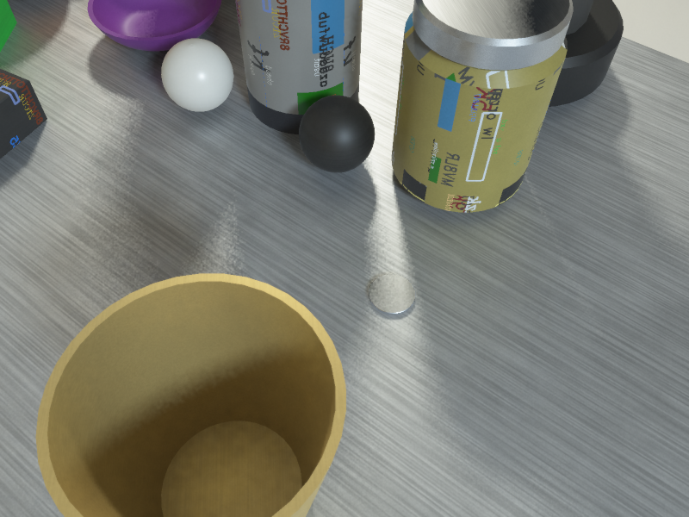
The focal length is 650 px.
**Question:** How much distance separates the camera from the jar seen at [474, 96]?
**Answer:** roughly 26.8 cm

**Question:** distance from camera to the coin seen at [392, 294]?
**Answer:** roughly 30.2 cm

**Question:** Judge whether the ball seen at [337, 133] lies more than 25 cm away from the camera. Reply YES or NO.
**Answer:** YES

**Question:** Which one's nearer, the bowl seen at [152, 21] or the spot at [621, 482]?
**Answer:** the spot at [621, 482]

